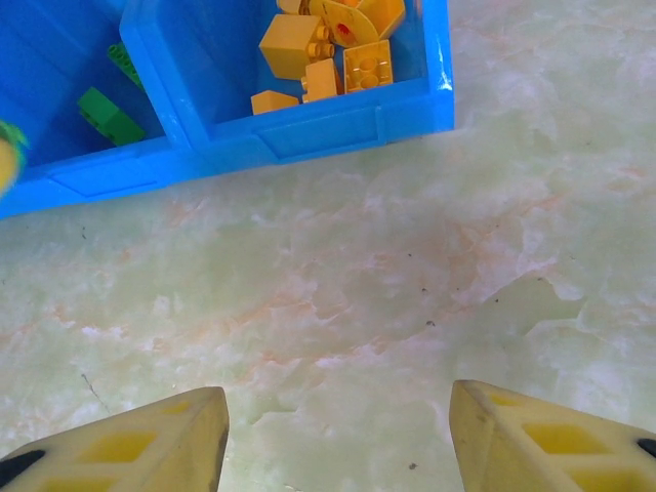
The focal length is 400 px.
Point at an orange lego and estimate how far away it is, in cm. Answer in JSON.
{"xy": [294, 41], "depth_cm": 27.8}
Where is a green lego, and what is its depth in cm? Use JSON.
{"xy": [115, 125], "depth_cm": 31.1}
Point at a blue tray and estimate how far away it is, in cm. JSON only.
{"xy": [199, 62], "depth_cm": 24.2}
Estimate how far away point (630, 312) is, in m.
0.20
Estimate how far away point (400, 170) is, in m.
0.26
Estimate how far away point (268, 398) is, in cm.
22.8
